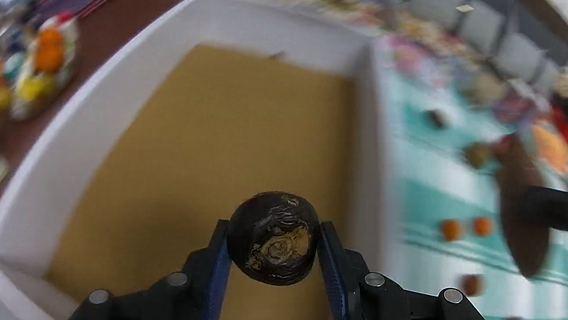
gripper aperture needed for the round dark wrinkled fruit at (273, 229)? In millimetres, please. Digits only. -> 38
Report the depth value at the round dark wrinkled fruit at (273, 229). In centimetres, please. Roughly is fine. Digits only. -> 10
